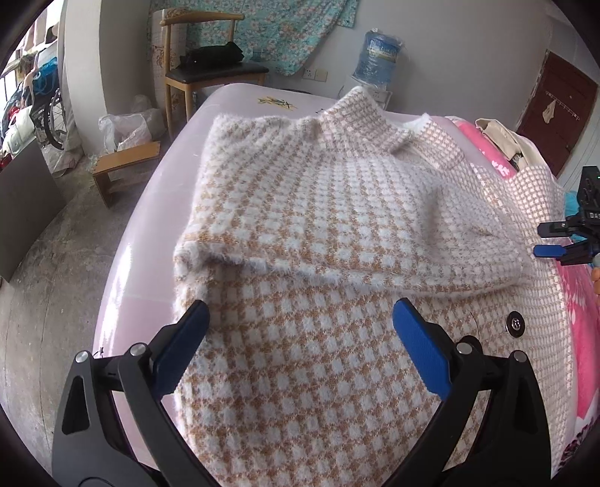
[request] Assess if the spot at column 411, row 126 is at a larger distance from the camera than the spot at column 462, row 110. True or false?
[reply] false
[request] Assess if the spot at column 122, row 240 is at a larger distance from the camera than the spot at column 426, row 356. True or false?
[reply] true
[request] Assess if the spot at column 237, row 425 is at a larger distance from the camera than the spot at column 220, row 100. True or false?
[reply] false
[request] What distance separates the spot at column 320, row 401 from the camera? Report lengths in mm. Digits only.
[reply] 97
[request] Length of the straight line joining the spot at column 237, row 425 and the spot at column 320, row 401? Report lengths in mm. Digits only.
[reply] 43
